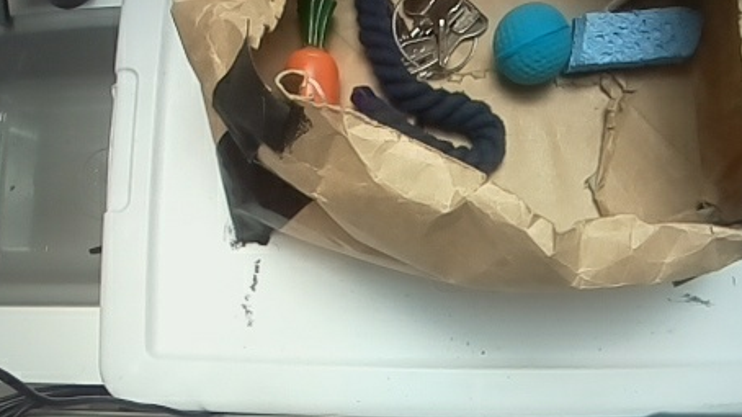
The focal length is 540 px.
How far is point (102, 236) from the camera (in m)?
0.288
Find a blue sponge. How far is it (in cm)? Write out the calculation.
Position in the image: (634, 38)
Opposite edges: (572, 44), (700, 32)
Span in the image = √((700 - 572)² + (44 - 32)²) = 129 px
Physical span ≈ 6.8 cm
Depth = focal length × physical span / span in the image = 540 × 6.8 / 129 = 28.5 cm
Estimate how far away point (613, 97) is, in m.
0.290
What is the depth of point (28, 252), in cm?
29.4
